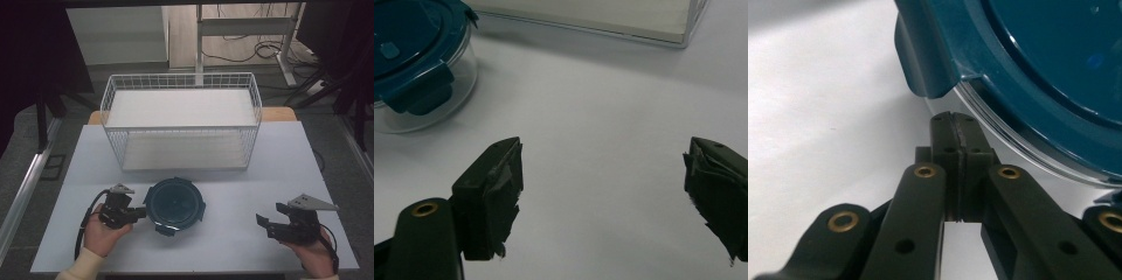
### does the container @ (393,64) exceed 4 inches in distance from the camera
Return a boolean.
True

### Given the point at (635,155) and the point at (504,217), return the one closer to the camera.
The point at (504,217)

### What's the z-distance of the point at (527,84) from the camera?
10.2 inches

